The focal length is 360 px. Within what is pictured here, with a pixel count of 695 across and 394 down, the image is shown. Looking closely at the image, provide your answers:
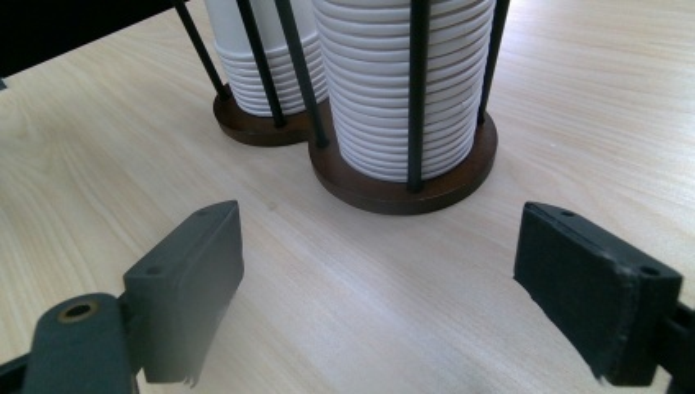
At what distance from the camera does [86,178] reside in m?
0.24

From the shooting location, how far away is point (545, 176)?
0.608ft

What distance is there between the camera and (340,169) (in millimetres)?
193

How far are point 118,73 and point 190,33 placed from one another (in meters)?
0.18

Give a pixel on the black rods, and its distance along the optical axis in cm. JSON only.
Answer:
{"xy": [418, 91], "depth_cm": 13.4}

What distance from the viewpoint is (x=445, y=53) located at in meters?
0.13

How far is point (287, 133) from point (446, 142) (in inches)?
4.07

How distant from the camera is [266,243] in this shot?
0.18 m

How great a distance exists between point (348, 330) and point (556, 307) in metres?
0.09

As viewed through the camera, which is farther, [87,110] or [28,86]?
[28,86]

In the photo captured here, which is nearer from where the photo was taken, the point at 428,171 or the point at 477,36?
the point at 477,36

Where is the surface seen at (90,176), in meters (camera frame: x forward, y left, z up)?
(0.242, 0.175, 0.014)

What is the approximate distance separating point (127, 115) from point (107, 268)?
159mm

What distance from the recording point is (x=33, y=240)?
20.7 cm

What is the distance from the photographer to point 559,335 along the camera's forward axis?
5.18 inches

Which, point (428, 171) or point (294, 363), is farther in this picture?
point (428, 171)

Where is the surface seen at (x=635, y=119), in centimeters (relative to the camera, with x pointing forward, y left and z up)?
(20.4, -16.7, 4.5)

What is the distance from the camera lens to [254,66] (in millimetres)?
209
